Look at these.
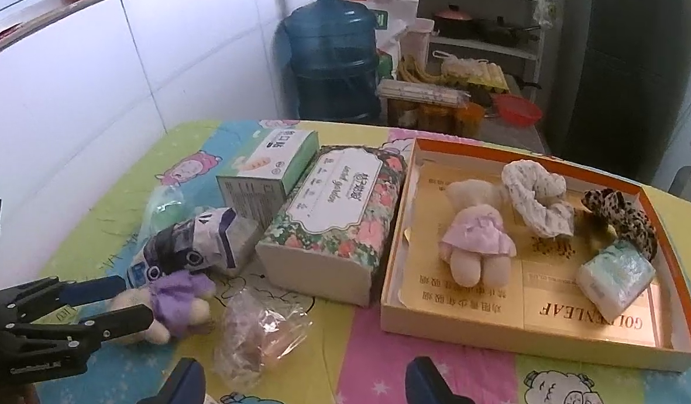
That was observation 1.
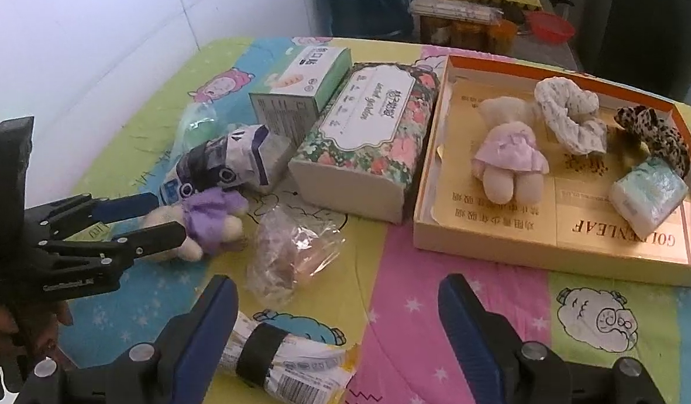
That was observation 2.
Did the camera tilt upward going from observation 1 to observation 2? no
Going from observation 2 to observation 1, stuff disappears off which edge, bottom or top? bottom
